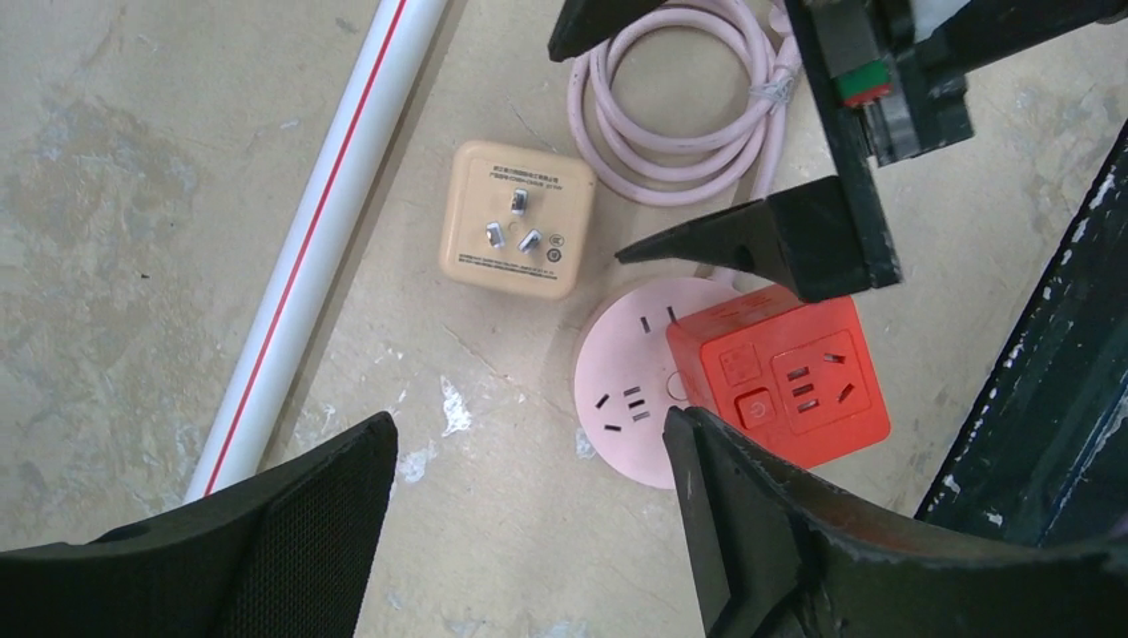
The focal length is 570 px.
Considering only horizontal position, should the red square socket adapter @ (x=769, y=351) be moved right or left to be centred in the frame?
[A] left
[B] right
A

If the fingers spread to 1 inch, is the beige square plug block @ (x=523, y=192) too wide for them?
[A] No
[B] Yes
B

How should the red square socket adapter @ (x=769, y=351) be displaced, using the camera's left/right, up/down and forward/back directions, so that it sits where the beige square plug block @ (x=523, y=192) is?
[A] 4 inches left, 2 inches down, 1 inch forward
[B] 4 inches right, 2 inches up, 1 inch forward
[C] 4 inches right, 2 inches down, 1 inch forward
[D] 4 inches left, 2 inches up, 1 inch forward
D

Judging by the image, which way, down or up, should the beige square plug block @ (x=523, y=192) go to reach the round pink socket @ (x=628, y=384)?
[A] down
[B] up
A

